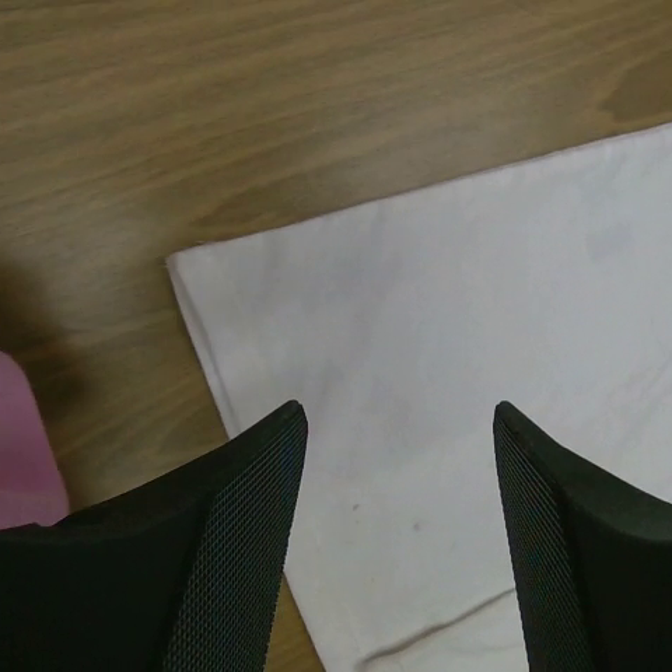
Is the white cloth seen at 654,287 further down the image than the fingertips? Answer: no
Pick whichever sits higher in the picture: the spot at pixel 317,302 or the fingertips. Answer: the spot at pixel 317,302
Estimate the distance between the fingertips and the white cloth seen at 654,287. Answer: 0.196m
